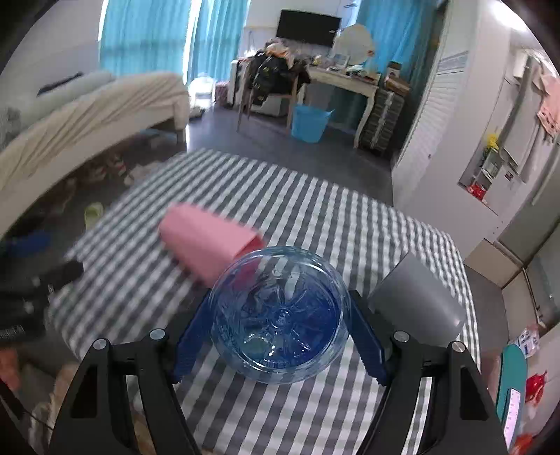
sensor-to-spot at (316, 51) distance: 71.3 in.
lens-to-spot at (218, 190) distance: 12.2 in.
measured depth of the blue plastic bottle at (280, 315): 3.7 in.
the pink faceted cup at (207, 245)/the spot at (256, 194) farther from lens: The spot at (256, 194).
depth at the spot at (203, 169): 13.6 in.
distance from camera to the grey cup at (417, 300): 6.5 in.
dist the spot at (256, 194) to the grey cup at (417, 300): 10.0 in.
